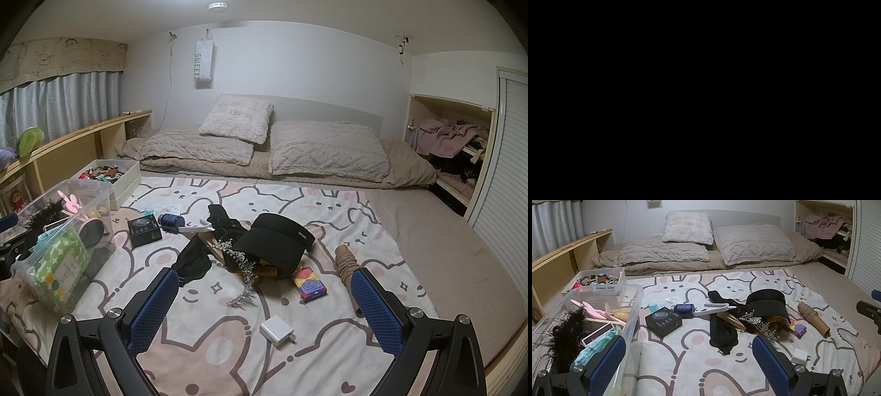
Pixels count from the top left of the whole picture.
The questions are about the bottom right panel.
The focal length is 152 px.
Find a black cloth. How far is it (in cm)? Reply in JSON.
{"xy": [723, 333], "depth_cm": 48.5}
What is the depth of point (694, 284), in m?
0.83
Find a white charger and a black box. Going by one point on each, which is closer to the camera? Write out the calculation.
White charger: pixel (799, 357), depth: about 33.2 cm
Black box: pixel (663, 322), depth: about 51.4 cm
Depths: 33.2 < 51.4
Answer: white charger
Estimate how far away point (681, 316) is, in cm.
54.6
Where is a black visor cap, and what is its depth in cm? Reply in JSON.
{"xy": [768, 304], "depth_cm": 48.3}
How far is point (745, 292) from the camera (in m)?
0.74
